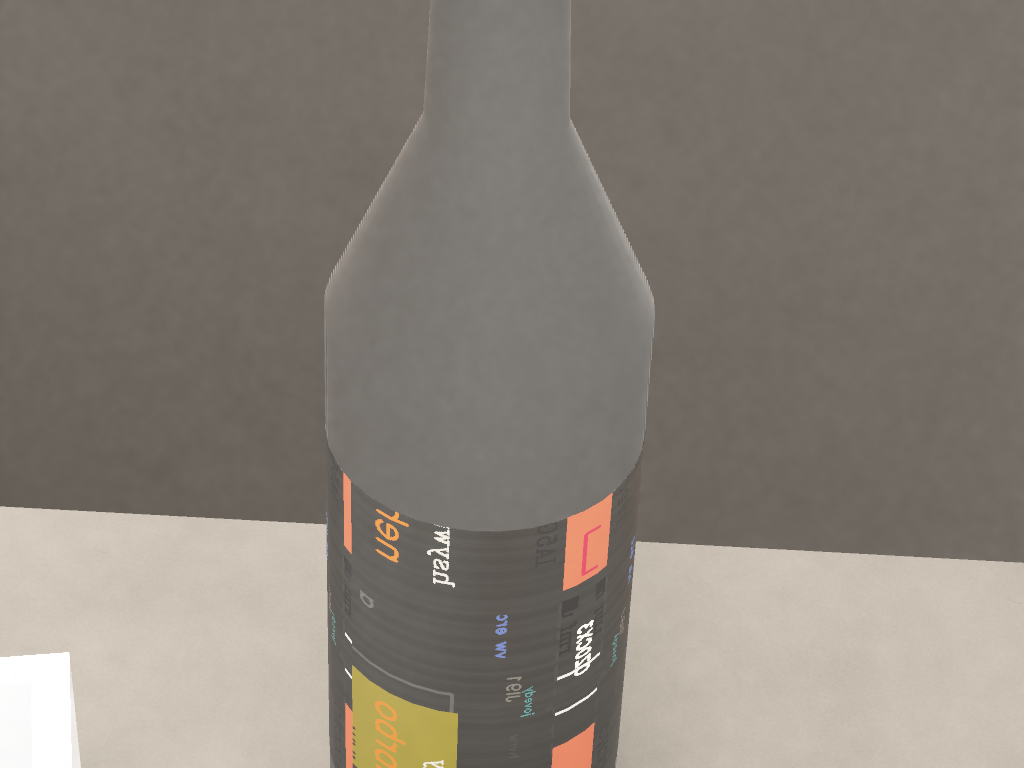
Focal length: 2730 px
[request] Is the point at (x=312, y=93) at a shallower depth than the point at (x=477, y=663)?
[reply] no
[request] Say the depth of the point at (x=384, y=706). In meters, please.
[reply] approx. 0.669 meters
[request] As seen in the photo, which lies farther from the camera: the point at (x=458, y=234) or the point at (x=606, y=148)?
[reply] the point at (x=606, y=148)
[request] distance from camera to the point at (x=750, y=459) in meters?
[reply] approx. 1.183 meters
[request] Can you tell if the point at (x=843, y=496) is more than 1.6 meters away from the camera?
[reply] no
